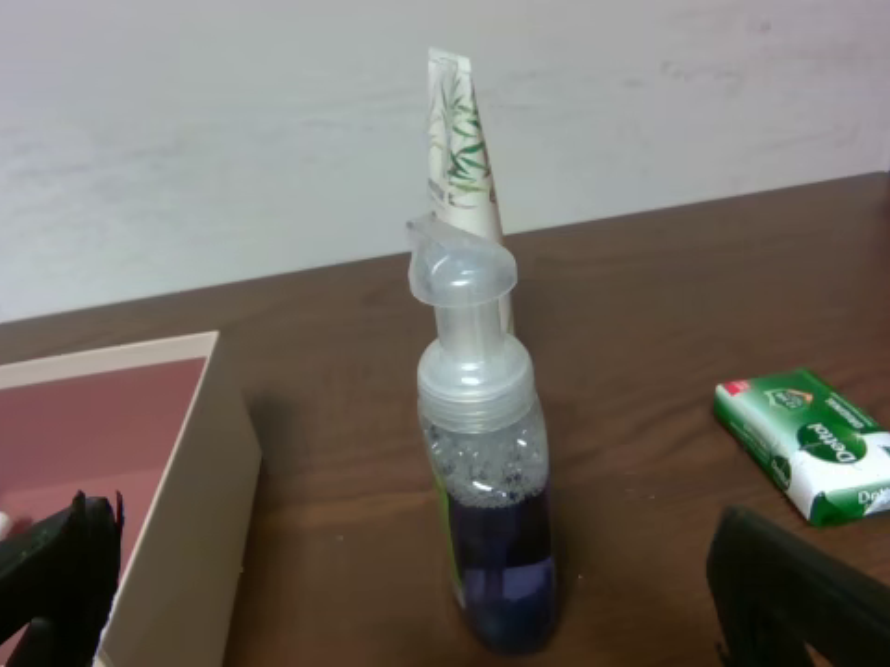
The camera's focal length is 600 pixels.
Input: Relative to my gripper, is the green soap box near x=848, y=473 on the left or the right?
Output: From what I can see, right.
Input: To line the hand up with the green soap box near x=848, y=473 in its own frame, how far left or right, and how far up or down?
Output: It's 7.8 in right and 4.0 in down in the gripper's frame.
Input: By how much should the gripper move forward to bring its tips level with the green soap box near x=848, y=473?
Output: About 5.9 in along the axis.
